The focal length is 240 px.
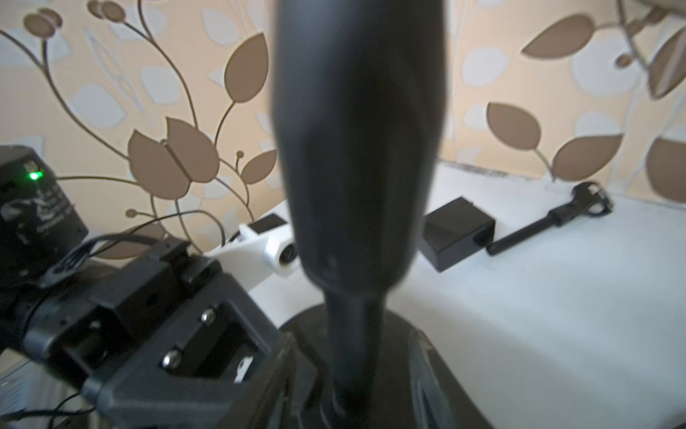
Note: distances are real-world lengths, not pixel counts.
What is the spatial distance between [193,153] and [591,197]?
0.715m

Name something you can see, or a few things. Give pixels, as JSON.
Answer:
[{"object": "pole", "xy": [356, 149]}]

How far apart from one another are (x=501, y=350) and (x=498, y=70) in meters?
0.417

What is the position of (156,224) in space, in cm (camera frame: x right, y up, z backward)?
(-40.6, -2.9, -50.6)

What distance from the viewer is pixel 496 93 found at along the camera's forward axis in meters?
0.443

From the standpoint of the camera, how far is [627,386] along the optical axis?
0.219m

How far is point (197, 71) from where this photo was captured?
481mm

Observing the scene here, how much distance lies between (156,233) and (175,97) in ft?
0.867

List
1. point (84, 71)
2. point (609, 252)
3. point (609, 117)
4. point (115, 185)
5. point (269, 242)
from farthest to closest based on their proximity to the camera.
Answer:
1. point (115, 185)
2. point (84, 71)
3. point (609, 117)
4. point (609, 252)
5. point (269, 242)

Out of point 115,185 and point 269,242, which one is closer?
point 269,242

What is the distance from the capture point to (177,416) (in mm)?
100

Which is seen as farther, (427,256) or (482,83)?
(482,83)

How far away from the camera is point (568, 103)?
15.04 inches

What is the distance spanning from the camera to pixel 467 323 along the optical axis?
29.7 cm

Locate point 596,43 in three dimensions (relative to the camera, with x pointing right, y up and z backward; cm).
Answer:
(34.2, 21.4, -32.9)

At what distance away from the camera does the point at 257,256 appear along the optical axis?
19.4cm

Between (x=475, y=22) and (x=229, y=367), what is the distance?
0.551m

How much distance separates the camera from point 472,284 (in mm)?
333
